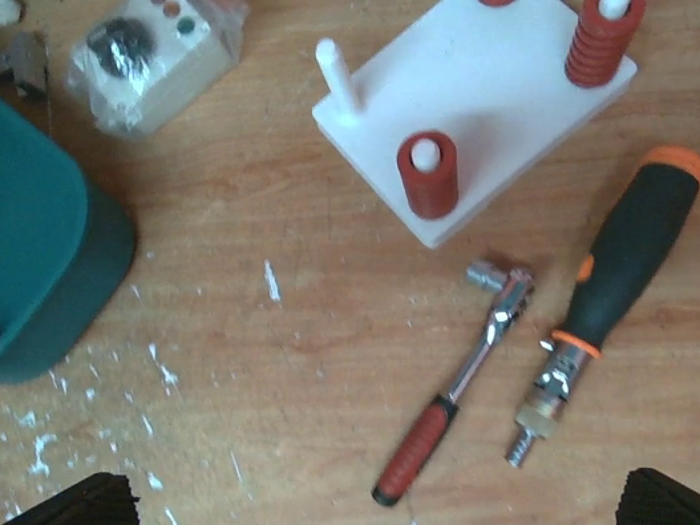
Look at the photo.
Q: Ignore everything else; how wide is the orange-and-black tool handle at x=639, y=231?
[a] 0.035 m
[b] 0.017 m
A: a
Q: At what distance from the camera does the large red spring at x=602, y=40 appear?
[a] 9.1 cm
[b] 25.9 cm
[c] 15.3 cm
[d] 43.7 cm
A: b
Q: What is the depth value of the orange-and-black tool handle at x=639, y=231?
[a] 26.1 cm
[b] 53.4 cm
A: a
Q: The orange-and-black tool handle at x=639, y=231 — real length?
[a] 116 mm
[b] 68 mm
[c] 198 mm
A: a
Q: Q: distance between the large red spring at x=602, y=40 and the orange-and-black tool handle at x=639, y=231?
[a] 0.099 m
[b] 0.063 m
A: a
